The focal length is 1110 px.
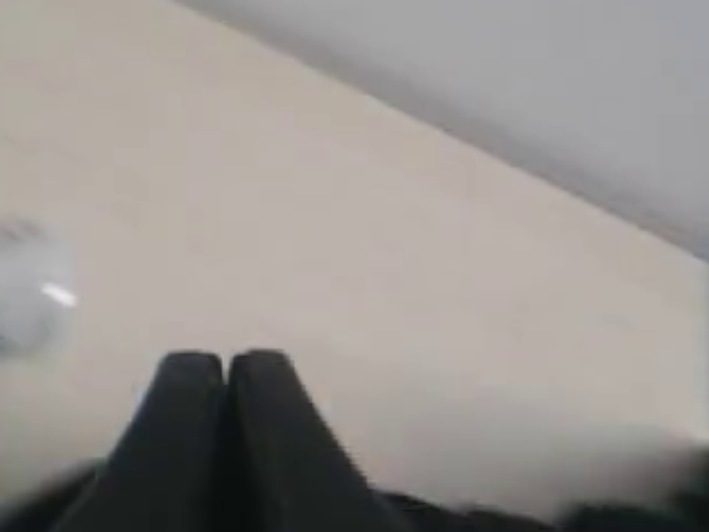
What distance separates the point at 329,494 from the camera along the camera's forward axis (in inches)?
3.54

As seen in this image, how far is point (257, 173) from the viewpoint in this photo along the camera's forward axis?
2.001ft

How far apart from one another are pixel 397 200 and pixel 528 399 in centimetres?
13.1

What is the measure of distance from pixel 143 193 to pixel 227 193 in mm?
50

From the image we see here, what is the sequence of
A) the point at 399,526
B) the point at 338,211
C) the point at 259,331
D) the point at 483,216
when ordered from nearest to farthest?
the point at 399,526, the point at 259,331, the point at 338,211, the point at 483,216

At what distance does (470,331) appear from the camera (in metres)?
0.646

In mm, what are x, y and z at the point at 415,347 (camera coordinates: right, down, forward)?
(32, 43, 619)

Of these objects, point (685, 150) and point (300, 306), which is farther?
point (685, 150)

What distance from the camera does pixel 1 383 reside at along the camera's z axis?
47.7 centimetres

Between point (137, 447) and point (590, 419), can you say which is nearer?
point (137, 447)

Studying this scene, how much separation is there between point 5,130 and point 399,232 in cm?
23.4

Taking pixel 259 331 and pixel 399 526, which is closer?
pixel 399 526

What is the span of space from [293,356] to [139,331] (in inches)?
3.33

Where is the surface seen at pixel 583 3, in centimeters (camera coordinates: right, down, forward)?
(12.5, -14.4, 61.9)

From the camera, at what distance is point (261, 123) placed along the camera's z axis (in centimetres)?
62.8

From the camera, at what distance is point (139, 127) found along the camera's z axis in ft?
1.900

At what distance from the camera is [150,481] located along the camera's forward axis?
0.090m

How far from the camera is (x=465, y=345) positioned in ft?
2.101

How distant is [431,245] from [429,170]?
0.175ft

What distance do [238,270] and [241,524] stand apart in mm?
475

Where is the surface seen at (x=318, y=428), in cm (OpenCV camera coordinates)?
(-0.3, 1.4, 10.1)

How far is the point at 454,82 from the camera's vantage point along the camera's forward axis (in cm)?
68.8

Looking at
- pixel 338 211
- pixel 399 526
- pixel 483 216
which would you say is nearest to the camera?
pixel 399 526
